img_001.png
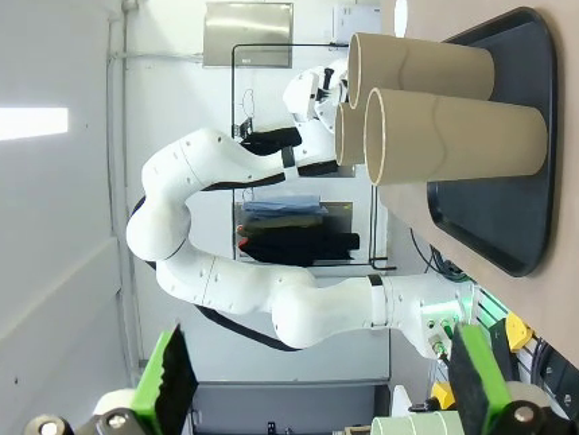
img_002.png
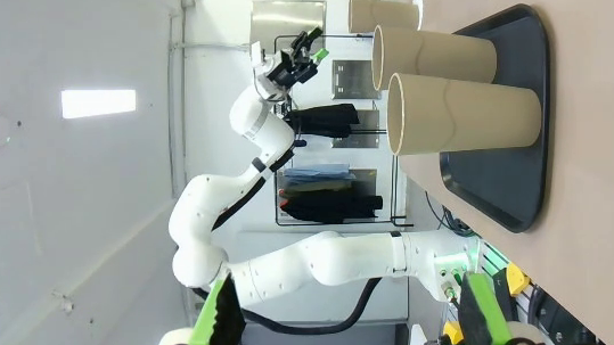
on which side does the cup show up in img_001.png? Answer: right
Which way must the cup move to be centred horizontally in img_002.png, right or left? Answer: left
